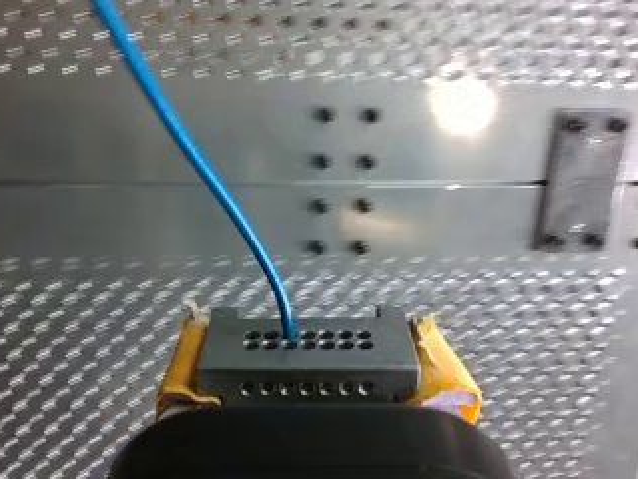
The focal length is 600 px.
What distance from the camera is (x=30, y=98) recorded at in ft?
1.211

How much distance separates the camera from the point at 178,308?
41.9 cm

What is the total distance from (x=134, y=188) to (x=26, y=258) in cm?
8.7

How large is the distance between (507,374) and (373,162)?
200 millimetres

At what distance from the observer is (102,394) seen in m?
0.430

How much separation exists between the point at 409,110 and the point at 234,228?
141 millimetres

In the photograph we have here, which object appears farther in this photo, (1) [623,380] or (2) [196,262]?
(1) [623,380]

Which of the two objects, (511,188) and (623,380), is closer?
(511,188)

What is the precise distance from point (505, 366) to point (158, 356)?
26.3cm

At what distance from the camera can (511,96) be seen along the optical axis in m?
0.406

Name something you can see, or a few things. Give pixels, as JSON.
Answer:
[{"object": "grey connector", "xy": [310, 346]}]

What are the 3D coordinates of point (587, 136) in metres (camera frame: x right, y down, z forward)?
(0.181, -0.069, 0.415)

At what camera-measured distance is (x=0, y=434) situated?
428mm

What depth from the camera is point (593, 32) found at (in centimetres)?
40.1

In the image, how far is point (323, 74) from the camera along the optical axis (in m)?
0.387

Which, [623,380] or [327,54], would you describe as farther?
[623,380]

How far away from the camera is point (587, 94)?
412 mm

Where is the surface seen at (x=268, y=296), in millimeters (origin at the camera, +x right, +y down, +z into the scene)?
(-36, 41, 425)
